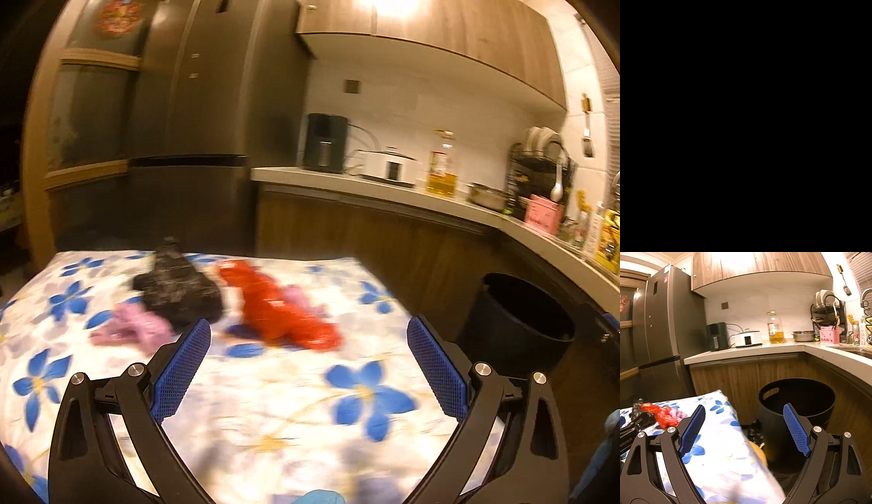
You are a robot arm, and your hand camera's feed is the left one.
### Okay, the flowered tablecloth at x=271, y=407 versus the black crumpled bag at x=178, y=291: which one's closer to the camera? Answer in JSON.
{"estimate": "flowered tablecloth"}

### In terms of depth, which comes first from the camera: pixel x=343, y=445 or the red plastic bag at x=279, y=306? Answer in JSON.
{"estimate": "pixel x=343, y=445"}

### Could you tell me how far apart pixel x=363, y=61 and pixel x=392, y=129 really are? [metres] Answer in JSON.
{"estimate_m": 0.472}

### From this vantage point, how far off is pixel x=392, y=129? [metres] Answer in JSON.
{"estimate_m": 1.160}

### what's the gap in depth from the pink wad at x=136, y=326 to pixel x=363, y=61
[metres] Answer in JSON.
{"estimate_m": 0.854}

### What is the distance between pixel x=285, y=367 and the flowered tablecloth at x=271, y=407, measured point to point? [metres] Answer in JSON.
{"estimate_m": 0.051}

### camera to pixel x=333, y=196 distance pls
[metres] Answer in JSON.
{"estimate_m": 0.847}

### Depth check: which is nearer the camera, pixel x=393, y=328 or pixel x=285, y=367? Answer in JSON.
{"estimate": "pixel x=285, y=367"}

